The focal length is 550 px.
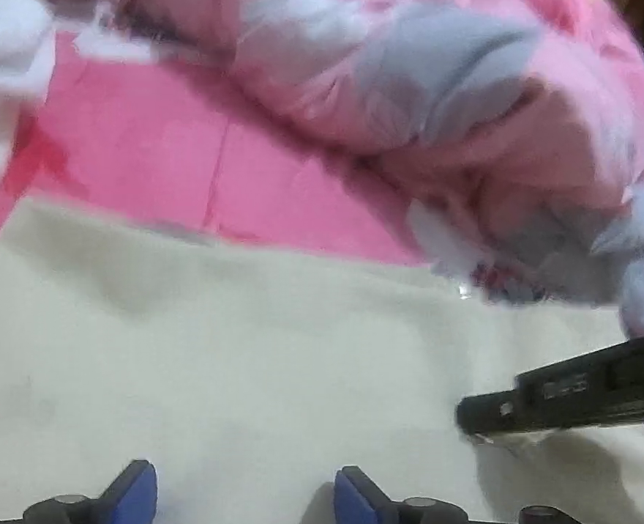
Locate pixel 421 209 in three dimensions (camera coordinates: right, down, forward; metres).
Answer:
(0.080, -0.043, 0.434)

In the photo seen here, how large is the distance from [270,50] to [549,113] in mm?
204

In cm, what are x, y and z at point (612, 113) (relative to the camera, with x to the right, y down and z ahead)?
(20.2, -10.8, 32.9)

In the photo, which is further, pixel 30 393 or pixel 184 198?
pixel 184 198

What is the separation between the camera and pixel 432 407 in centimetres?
23.6

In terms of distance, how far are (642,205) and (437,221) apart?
17.9 cm

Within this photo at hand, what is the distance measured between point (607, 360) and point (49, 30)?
1.099 ft

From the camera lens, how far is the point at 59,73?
37.9cm

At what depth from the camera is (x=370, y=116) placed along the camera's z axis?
0.38 metres

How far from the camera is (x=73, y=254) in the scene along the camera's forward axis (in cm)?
20.7

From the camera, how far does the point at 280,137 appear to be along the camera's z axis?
1.396 feet

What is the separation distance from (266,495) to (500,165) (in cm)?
29.8

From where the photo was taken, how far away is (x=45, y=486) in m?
0.14

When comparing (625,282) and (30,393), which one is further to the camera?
(625,282)

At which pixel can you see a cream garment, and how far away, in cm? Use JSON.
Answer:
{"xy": [244, 365], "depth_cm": 21.6}

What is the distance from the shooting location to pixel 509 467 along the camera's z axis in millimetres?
222

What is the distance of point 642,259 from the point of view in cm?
42.0
